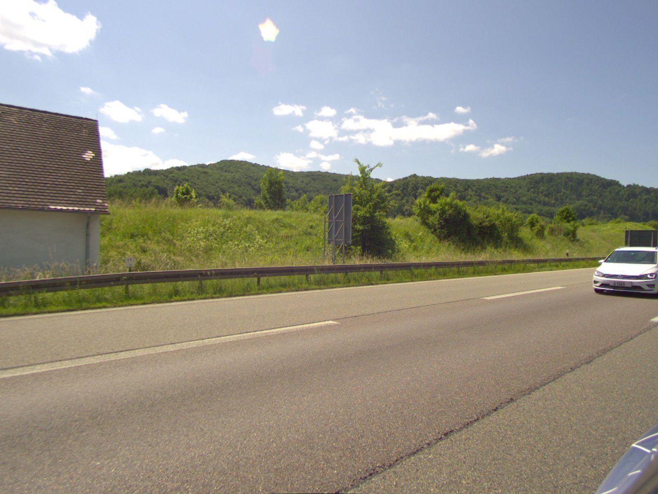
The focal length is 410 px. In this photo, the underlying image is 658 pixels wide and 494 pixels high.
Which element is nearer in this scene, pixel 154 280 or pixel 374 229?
pixel 154 280

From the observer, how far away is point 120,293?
1023 cm

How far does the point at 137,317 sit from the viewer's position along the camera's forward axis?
8.27 metres

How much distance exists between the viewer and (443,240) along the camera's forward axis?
99.8ft

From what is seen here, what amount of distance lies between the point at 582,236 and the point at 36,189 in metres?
51.0

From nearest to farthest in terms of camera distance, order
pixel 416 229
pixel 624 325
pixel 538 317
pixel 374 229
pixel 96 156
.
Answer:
pixel 624 325 < pixel 538 317 < pixel 96 156 < pixel 374 229 < pixel 416 229

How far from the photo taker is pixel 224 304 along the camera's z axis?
10.0 m

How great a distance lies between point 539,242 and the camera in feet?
126

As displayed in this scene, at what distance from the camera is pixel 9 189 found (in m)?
14.0

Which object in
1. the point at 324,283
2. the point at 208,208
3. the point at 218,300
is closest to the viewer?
the point at 218,300

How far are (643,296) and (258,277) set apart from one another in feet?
38.6

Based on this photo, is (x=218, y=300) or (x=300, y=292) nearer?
(x=218, y=300)

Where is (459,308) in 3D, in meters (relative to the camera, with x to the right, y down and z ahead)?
(3.05, 1.39, 9.62)

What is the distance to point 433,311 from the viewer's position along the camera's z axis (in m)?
9.25

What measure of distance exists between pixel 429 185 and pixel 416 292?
3480 centimetres

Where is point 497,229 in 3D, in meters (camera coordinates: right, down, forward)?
(14.21, -1.38, 34.87)

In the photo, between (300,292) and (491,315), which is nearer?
(491,315)

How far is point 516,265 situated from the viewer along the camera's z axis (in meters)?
24.7

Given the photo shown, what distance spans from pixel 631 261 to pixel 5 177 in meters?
21.5

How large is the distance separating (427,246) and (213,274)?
19.4m

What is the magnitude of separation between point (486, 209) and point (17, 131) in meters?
31.8

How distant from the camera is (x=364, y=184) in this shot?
24493 mm

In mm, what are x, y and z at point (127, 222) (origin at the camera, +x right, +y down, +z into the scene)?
(-12772, -1492, 25508)
